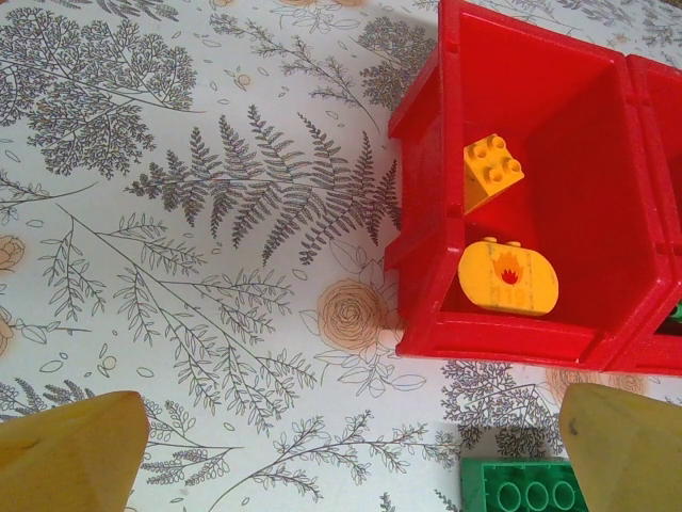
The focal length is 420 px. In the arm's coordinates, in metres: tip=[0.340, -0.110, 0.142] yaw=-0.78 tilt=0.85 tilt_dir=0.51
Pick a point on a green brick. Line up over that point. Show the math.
Green brick: at (522, 490)
Where the gripper would land: (278, 411)
Gap right in the picture ≈ 0.121 m
Gap up in the picture ≈ -0.040 m
Picture right, in the arm's axes = (cos(yaw), sin(yaw)) = (cos(-0.78), sin(-0.78)) = (0.711, -0.703)
Picture up, in the arm's axes = (-sin(yaw), cos(yaw)) = (0.703, 0.711)
Move = gap right · picture right + gap up · picture up = 0.121 · (0.711, -0.703) + (-0.040) · (0.703, 0.711) = (0.058, -0.114) m
Target = tip + move = (0.340, -0.110) + (0.058, -0.114) = (0.398, -0.224) m
Length of the move = √(0.058² + (-0.114)²) = 0.128 m
Lined up already (within 0.02 m)? 0.128 ≥ 0.02, so no
